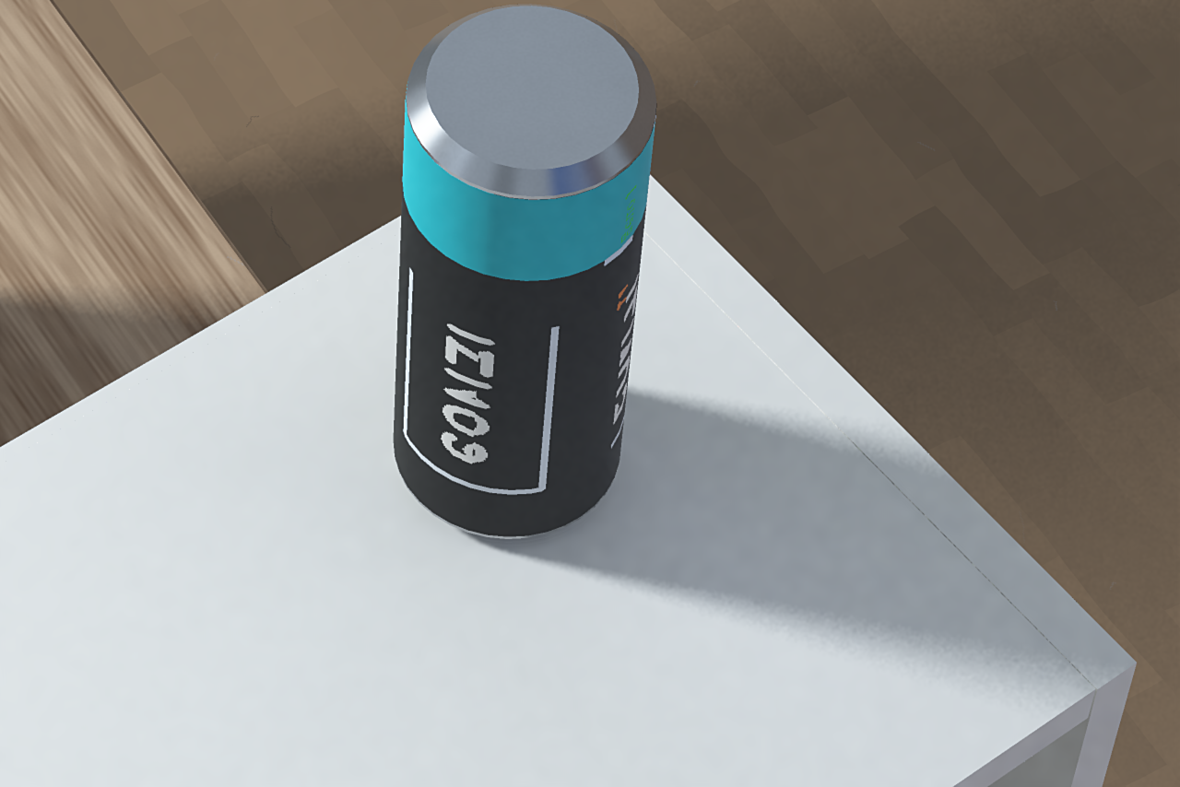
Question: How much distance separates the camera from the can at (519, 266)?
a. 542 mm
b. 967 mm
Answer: b

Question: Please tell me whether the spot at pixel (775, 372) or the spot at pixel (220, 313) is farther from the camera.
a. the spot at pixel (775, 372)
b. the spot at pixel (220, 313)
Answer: b

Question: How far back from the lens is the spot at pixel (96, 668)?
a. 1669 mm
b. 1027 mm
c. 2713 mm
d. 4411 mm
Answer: b

